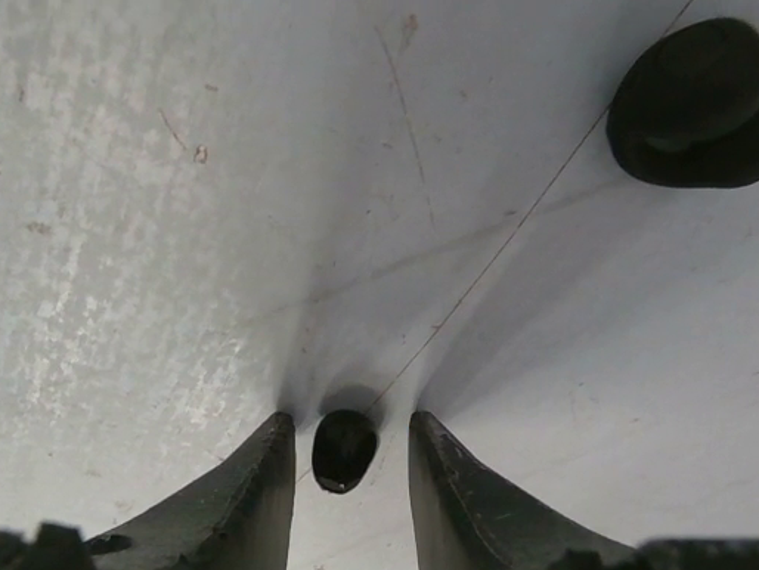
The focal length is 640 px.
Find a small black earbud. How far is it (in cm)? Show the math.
Location: (346, 448)
Endpoints: (314, 446), (372, 457)
Apparent size = √((372 − 314)² + (457 − 446)²) = 59 px
True size ≈ 1.4 cm
Depth = focal length × true size / apparent size = 640 × 1.4 / 59 = 15.2 cm
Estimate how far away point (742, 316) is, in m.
0.128
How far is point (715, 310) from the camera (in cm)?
12.6
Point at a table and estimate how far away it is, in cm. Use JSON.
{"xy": [92, 287], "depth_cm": 11.9}
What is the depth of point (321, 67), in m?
0.091
